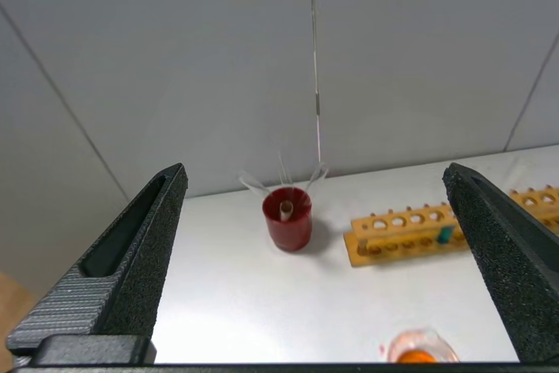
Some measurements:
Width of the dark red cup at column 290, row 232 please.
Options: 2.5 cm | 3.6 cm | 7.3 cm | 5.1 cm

7.3 cm

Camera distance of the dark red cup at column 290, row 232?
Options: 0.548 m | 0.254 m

0.548 m

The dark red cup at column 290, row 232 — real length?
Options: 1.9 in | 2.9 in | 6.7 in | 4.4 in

4.4 in

